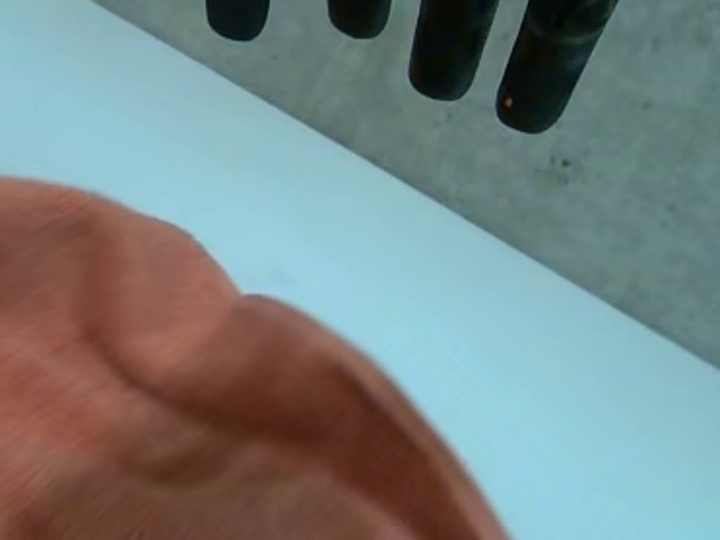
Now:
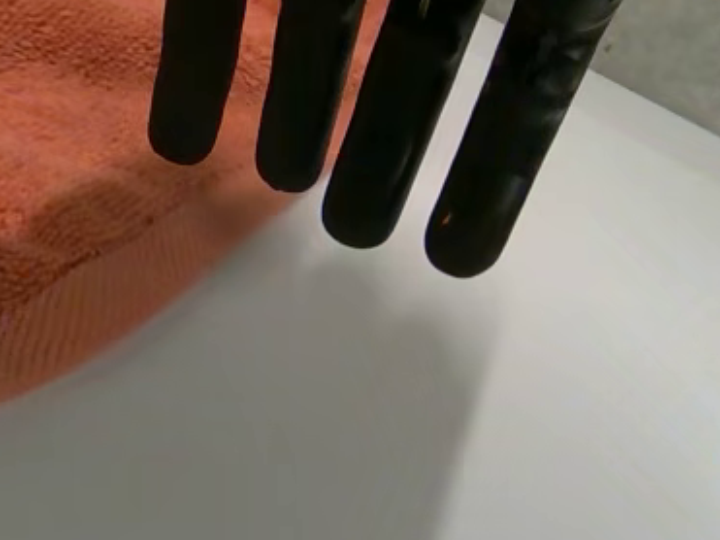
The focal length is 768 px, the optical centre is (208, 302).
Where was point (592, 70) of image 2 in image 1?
out of view
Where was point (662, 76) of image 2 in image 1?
out of view
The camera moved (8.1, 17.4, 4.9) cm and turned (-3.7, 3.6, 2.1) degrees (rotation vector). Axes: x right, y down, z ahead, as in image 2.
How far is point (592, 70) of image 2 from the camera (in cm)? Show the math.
Match in image 1: out of view, so can't triangulate
Depth by eye: about 55.9 cm
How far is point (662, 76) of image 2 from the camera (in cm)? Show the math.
Match in image 1: out of view, so can't triangulate
Depth by eye: about 54.1 cm
